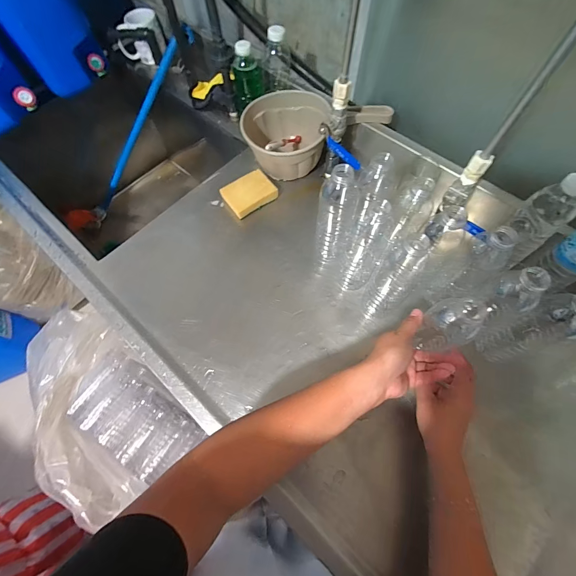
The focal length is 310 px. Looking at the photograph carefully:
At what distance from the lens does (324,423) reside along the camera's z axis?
33.6cm

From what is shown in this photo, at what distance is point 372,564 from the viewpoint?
1.352ft

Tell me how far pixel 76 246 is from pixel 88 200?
60.4 centimetres

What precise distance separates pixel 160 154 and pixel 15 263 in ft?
2.064

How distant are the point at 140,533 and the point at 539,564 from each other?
1.648 feet

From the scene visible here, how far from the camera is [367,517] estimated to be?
43.5 centimetres

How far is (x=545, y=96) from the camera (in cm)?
60.6

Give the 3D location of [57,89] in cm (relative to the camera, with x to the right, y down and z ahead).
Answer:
(-59.6, -51.5, 79.7)

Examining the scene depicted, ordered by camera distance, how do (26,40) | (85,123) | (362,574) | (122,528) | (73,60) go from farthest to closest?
1. (85,123)
2. (73,60)
3. (26,40)
4. (362,574)
5. (122,528)

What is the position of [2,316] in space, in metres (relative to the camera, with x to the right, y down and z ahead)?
(-1.104, 0.112, 1.189)

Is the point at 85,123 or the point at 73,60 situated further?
the point at 85,123

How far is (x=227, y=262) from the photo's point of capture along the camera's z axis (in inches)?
24.46

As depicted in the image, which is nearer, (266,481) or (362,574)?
(266,481)

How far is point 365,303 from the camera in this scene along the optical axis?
1.847 ft

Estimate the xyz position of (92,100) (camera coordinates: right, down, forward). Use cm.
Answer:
(-65.0, -62.3, 102.2)

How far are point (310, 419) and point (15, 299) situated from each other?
1335mm

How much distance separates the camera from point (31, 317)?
4.139 ft

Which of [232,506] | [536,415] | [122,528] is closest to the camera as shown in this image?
[122,528]

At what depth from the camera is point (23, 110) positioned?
76.3 cm

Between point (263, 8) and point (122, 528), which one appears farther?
point (263, 8)

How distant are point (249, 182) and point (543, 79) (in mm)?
473

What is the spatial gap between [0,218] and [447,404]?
1.334 metres

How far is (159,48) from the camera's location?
85.2 cm
